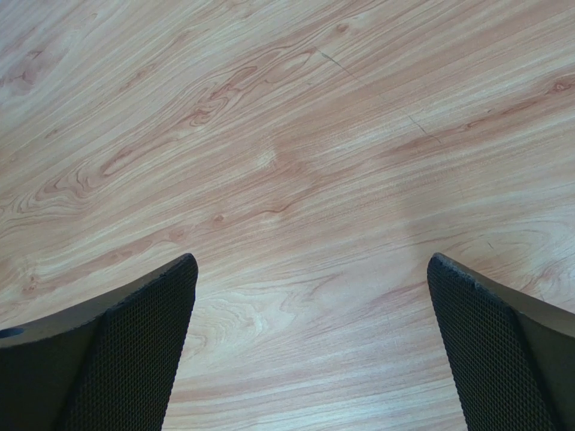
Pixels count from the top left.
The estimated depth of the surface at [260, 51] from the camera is 13.1 in.
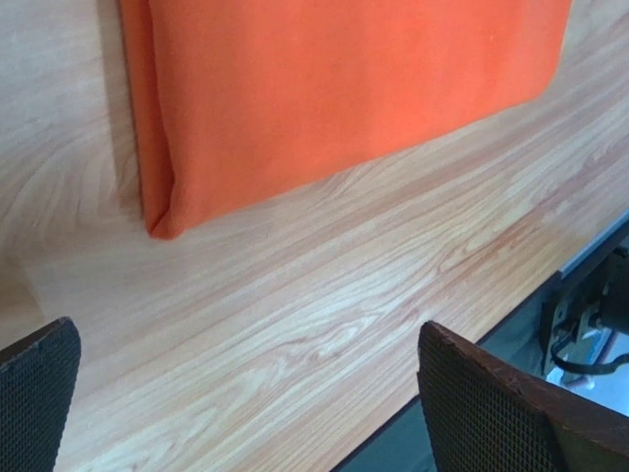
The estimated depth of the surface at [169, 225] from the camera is 6.3 in.
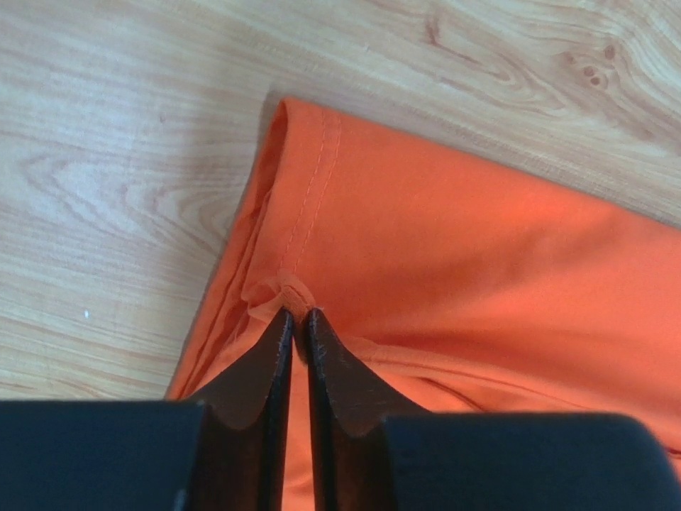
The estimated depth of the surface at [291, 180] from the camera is 6.6 in.
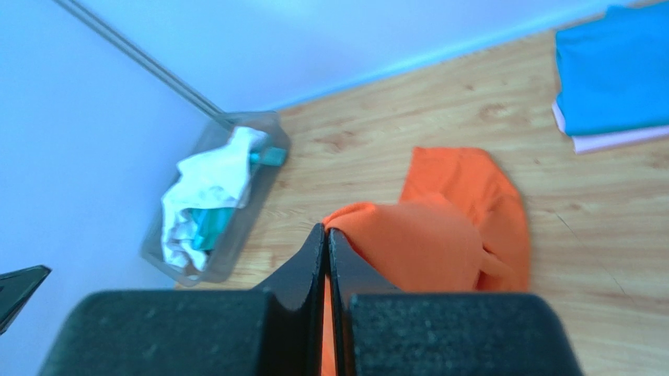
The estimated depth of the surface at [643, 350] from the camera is 13.6 in.
